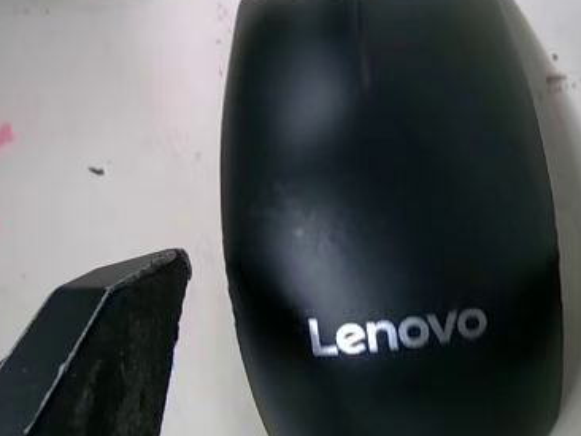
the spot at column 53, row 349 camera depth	66 mm.
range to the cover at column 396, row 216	99 mm.
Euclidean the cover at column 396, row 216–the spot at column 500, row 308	22 mm.
